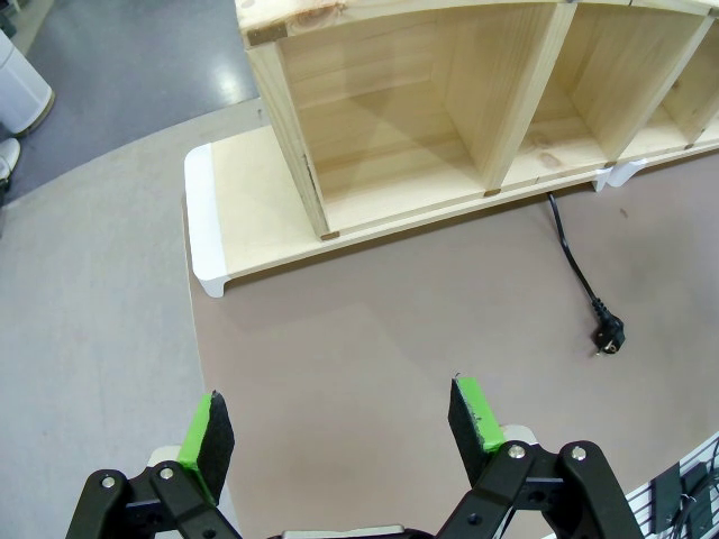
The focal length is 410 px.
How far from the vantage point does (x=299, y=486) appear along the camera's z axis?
1.368 ft

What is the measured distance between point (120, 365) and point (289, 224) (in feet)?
4.089

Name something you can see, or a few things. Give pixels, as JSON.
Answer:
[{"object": "cable", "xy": [573, 258]}]

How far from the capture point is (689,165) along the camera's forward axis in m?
0.516

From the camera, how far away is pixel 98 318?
1.392 meters

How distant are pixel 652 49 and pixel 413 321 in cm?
41.7

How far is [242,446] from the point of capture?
0.436m

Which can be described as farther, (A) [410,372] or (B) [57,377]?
(B) [57,377]

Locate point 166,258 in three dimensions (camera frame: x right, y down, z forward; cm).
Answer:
(-73.9, -6.4, 144.9)

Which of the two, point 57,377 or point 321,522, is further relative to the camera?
point 57,377

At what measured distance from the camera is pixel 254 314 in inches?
19.07

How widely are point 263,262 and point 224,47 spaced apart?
6.325 ft

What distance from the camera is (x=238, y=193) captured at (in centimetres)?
48.0

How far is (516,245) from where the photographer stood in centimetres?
49.1

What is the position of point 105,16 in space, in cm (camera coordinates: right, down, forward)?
(-187.8, -191.6, 214.7)

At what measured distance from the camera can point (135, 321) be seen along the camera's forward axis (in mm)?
1373

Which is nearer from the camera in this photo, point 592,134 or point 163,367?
point 592,134

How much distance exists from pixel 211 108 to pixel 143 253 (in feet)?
2.442
